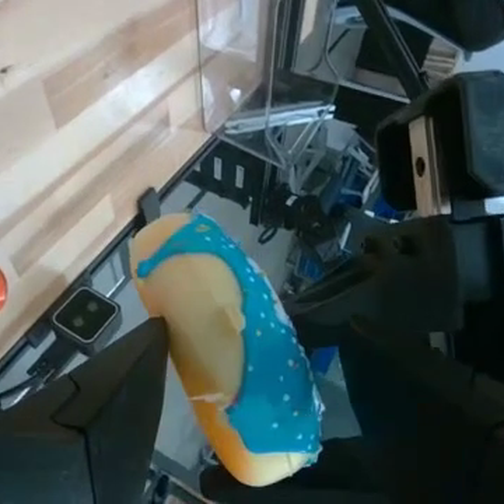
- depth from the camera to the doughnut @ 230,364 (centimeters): 10
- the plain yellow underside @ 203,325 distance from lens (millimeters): 106
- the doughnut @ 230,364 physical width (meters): 0.03
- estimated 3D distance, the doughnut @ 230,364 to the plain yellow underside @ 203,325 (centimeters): 1
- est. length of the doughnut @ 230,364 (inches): 3
